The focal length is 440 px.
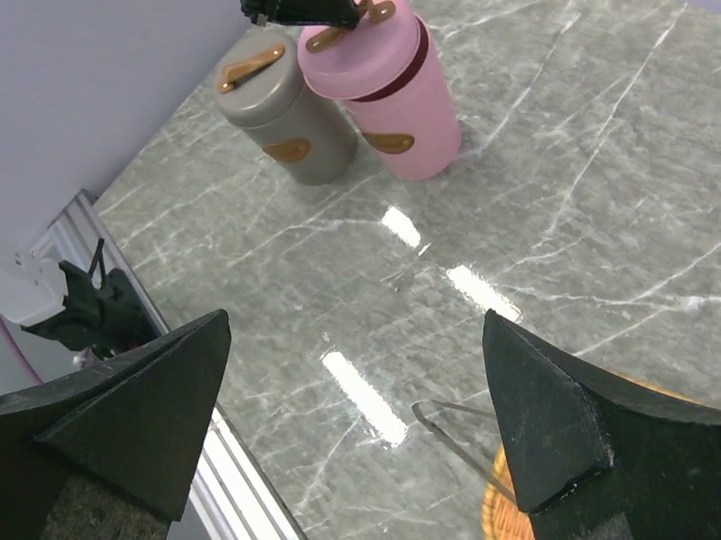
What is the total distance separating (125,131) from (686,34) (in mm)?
803

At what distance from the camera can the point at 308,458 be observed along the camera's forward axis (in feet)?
1.597

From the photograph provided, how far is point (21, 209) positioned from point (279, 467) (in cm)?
61.4

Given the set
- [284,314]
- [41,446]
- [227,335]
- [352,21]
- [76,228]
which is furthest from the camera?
[76,228]

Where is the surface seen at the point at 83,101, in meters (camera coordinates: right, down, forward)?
(-0.441, -0.257, 0.677)

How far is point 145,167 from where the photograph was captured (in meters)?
0.728

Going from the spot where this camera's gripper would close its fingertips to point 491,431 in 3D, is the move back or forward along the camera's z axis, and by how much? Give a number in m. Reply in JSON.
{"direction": "forward", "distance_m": 0.279}

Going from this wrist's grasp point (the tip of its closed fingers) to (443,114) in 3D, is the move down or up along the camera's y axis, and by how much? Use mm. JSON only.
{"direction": "up", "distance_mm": 177}

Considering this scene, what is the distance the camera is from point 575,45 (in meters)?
0.514

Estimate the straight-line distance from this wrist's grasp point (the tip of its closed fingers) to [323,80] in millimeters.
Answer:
294

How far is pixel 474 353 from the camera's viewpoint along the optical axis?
0.455m

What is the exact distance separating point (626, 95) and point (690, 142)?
83 mm

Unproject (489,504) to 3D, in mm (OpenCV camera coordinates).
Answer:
(107, 211, 391)

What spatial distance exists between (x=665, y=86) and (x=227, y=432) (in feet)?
2.056

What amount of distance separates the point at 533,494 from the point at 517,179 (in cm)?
43.8

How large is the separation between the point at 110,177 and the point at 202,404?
0.798m

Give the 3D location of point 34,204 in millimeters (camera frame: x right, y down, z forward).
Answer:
(-557, -106, 729)

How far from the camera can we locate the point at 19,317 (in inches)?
18.72

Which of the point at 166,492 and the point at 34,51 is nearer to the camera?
the point at 166,492

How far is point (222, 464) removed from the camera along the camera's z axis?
0.521 metres

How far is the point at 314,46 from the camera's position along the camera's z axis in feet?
1.256

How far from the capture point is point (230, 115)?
1.506 ft

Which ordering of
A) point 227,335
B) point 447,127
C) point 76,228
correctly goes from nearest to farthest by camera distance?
point 227,335 → point 447,127 → point 76,228

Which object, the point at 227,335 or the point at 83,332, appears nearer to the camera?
the point at 227,335

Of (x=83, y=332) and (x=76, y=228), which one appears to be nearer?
(x=83, y=332)

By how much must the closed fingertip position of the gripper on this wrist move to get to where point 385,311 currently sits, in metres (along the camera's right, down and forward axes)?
(0.025, 0.031, 0.354)

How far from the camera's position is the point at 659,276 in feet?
1.362
